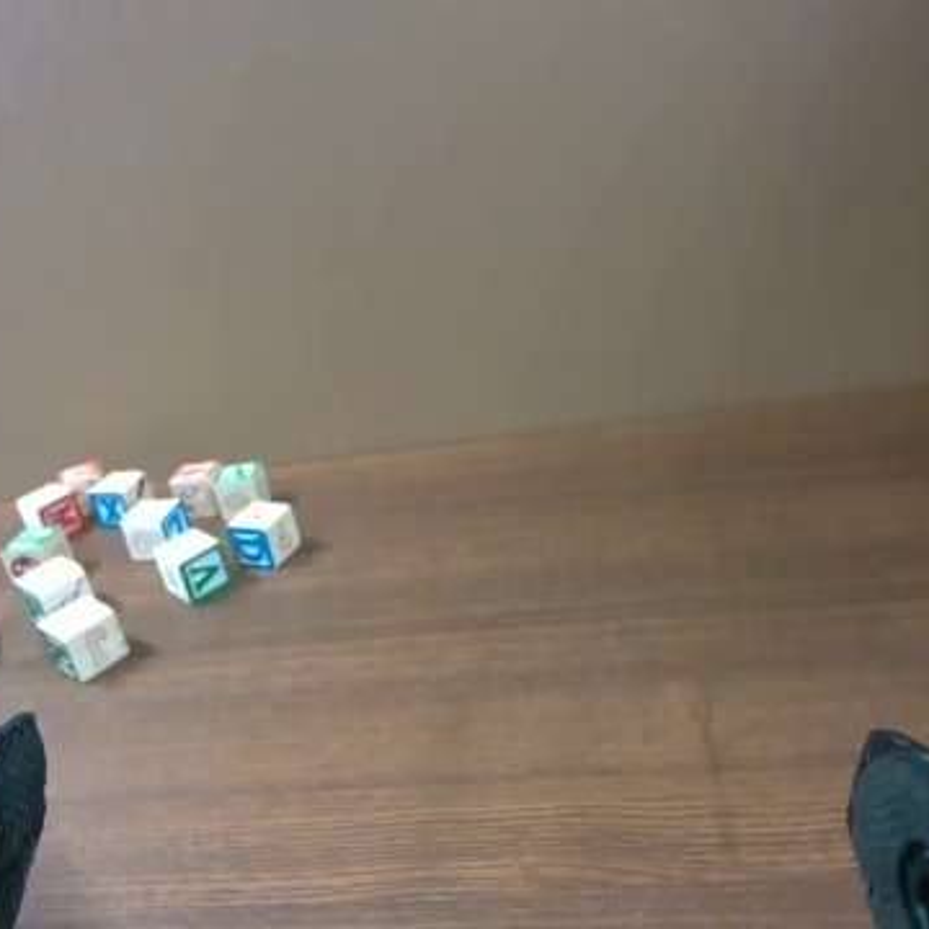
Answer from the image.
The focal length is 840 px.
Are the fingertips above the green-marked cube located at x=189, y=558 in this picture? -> No.
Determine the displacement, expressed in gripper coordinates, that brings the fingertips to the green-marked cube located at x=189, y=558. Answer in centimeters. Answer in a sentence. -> It's 15.2 cm to the left, 18.1 cm down and 34.4 cm forward.
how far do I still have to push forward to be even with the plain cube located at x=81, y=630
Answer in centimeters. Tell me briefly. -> About 28.5 cm, forward only.
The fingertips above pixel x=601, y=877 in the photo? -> Yes.
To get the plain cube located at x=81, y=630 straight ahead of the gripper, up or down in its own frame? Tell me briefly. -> It's down.
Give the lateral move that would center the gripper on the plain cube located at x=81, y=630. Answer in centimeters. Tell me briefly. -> 19.3 cm to the left, more or less.
